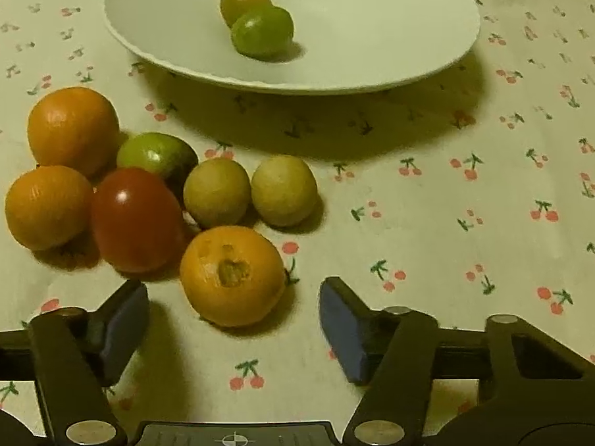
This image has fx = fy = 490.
Question: Would a gripper moving from the yellow fruit @ (233,279) to the dark red tomato @ (135,216) need to go rightward in the frame?
Answer: No.

Question: Would shifting the yellow fruit @ (233,279) to the right, in the camera's view, reduce its clearance from the dark red tomato @ (135,216)?
Answer: No.

